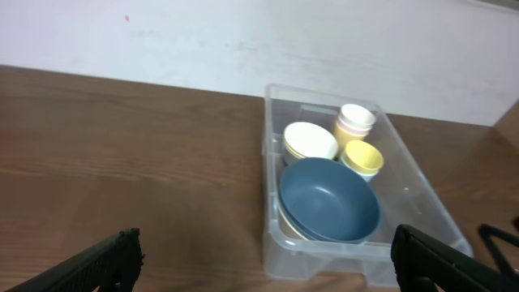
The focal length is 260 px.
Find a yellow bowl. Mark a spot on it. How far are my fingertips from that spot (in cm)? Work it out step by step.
Where the fingertips would meet: pixel (258, 239), depth ≈ 9.5 cm
Yellow bowl: pixel (362, 157), depth ≈ 50.3 cm
Ahead = object depth - fingertip depth = 50.3 - 9.5 = 40.8 cm
Right of the fingertips ≈ 19.5 cm
Down from the fingertips ≈ -1.3 cm
Straight-line distance = √(ahead² + right² + down²) = √(40.8² + 19.5² + (-1.3)²) = 45.2 cm
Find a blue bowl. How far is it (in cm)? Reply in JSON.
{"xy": [330, 206], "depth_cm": 47.6}
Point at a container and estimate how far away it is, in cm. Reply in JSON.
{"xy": [334, 254], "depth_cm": 30.6}
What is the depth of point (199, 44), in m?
0.661
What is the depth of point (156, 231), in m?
0.419
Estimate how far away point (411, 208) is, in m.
0.439
